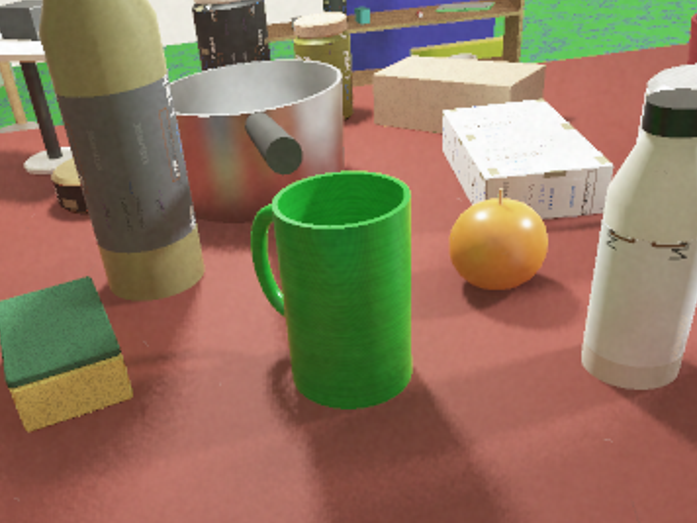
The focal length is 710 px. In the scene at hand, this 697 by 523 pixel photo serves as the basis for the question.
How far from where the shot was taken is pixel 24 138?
89.8cm

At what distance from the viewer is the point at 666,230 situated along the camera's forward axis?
355 millimetres

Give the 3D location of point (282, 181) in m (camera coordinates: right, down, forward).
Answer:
(-0.057, -0.067, 0.609)

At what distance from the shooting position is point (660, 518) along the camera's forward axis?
32.1 centimetres

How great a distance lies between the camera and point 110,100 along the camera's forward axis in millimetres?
445

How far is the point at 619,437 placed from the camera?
1.202ft

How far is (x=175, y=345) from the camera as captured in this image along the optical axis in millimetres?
459

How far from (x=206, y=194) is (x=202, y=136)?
0.053m

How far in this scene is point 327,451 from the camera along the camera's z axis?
365 mm

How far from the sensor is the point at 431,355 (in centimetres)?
43.5

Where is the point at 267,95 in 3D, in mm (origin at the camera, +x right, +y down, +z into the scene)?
(-84, -167, 734)

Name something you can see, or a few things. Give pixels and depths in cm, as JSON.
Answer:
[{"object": "mug", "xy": [341, 285], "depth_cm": 35.6}, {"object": "box", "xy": [525, 159], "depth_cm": 59.1}, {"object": "bottle", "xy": [654, 243], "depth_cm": 35.9}]
